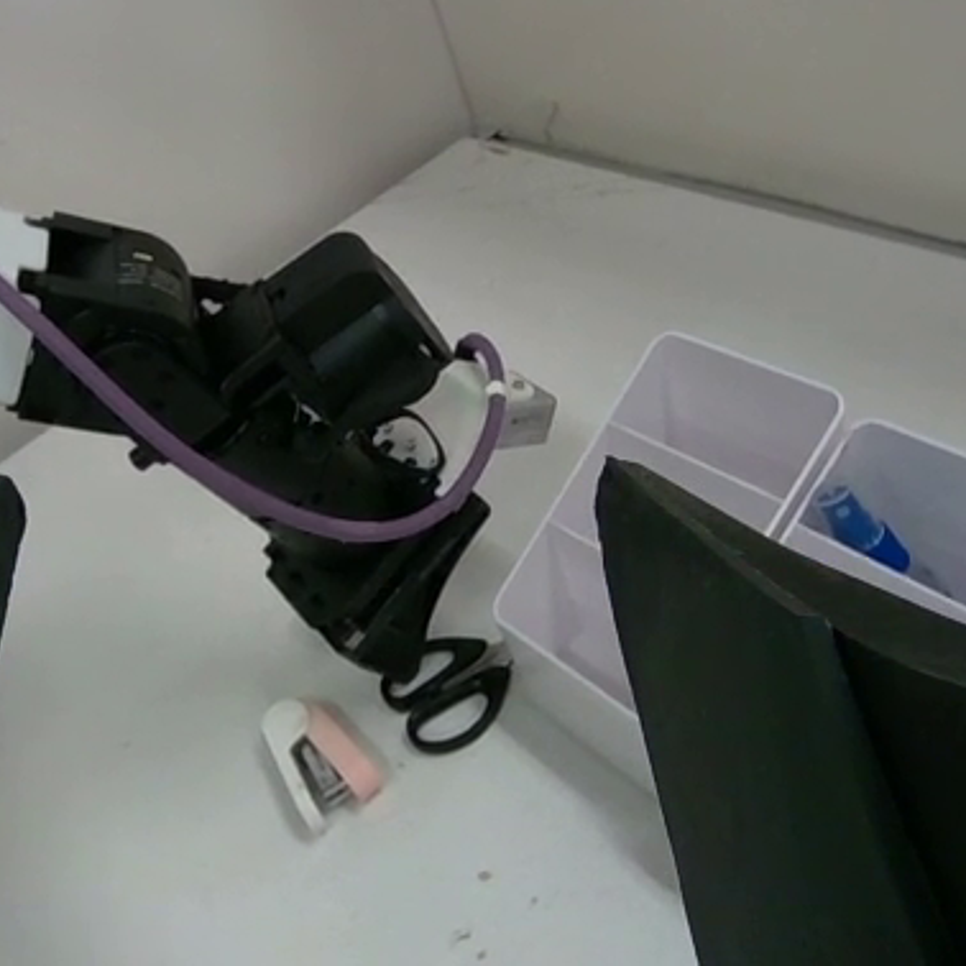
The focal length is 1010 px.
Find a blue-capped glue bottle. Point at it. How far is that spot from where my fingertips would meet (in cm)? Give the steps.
Where the fingertips would meet: at (306, 490), depth ~ 14.9 cm
Blue-capped glue bottle: at (862, 527), depth ~ 38.8 cm
Ahead = object depth - fingertip depth = 38.8 - 14.9 = 23.9 cm
Right of the fingertips ~ 20.7 cm
Down from the fingertips ~ 4.6 cm
Total distance = sqrt(ahead**2 + right**2 + down**2) = sqrt(23.9**2 + 20.7**2 + 4.6**2) = 32.0 cm
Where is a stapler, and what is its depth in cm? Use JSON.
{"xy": [325, 767], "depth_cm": 49.0}
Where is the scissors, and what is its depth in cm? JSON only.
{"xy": [453, 691], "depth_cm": 51.5}
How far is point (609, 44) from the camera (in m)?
0.825
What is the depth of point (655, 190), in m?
0.822
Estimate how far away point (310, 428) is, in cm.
41.7
